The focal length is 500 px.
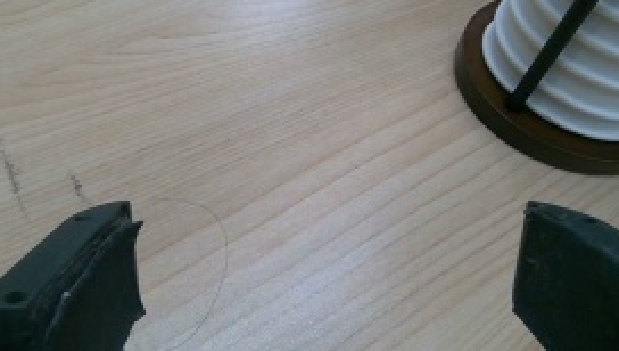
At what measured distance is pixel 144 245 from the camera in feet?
0.575

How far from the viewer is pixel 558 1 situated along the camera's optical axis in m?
0.190

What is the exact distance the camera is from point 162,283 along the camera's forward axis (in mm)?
168

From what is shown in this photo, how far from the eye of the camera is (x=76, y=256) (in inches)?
2.86

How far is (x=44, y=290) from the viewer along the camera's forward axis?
0.209ft

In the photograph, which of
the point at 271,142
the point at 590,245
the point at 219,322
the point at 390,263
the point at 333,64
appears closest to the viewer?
the point at 590,245

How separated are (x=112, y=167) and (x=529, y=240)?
6.09 inches

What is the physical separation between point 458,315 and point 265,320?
0.068 meters

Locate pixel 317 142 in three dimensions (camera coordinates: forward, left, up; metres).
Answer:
(0.211, -0.003, 0.014)

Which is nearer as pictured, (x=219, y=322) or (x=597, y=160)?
(x=219, y=322)

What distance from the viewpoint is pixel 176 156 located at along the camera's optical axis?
0.651ft

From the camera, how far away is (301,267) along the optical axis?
178 millimetres

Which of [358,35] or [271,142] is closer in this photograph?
[271,142]

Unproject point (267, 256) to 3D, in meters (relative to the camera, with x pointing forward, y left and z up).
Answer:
(0.179, 0.016, -0.030)

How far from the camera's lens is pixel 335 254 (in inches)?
7.21

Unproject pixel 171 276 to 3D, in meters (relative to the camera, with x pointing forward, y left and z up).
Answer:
(0.170, 0.049, -0.036)

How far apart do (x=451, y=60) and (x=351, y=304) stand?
0.138 m

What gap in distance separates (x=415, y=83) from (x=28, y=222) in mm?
176

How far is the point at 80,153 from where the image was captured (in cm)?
19.4

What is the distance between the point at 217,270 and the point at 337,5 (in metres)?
0.159

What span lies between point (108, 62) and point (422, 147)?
0.146 m

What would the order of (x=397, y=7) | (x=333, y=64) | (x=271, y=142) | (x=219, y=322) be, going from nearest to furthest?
(x=219, y=322)
(x=271, y=142)
(x=333, y=64)
(x=397, y=7)

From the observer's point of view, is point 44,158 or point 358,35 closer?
point 44,158
